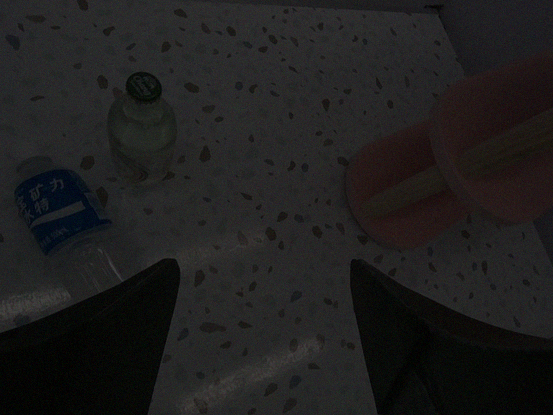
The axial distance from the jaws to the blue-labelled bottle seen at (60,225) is 11.7cm.
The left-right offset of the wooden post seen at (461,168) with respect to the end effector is 19.2cm to the right.
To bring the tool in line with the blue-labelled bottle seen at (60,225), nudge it left.
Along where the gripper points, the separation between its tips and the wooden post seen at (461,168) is 17.6cm.
